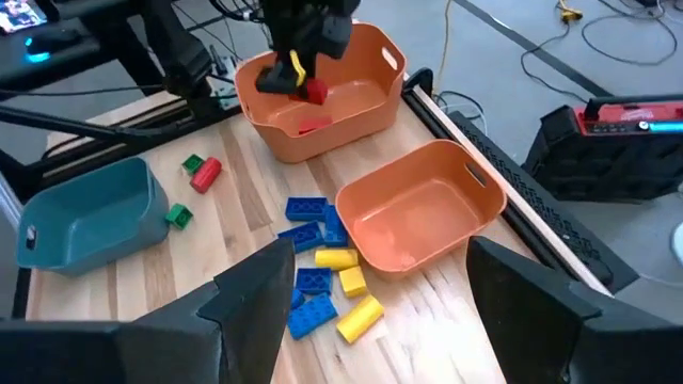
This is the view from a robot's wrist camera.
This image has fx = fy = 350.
**Compute the depth of the spot at (x=129, y=61) in camera coordinates. Use centimetres. A rough figure will do.**
Its depth is about 88 cm.

**Nearer to camera: the spot at (x=396, y=171), or the spot at (x=414, y=130)?**
The spot at (x=396, y=171), by the look of it.

**Distance of the spot at (x=414, y=130) relative to the spot at (x=129, y=61)? Use centimetres. A rough figure will do.**
Roughly 76 cm.

**what is distance of the spot at (x=664, y=98) to the camera
Use centimetres. A rough figure will do.**
The depth is 110 cm.

**Between the spot at (x=346, y=238) and the spot at (x=533, y=77), which is nearer the lens?**
The nearer one is the spot at (x=346, y=238).

**From this vantage point, how far off is the spot at (x=589, y=113)? Use centimetres. A rough figure will do.**
114 cm, roughly.

**From the spot at (x=346, y=238), how far is the spot at (x=664, y=98)? Use centimetres. A rough figure will do.**
That's roughly 123 cm.

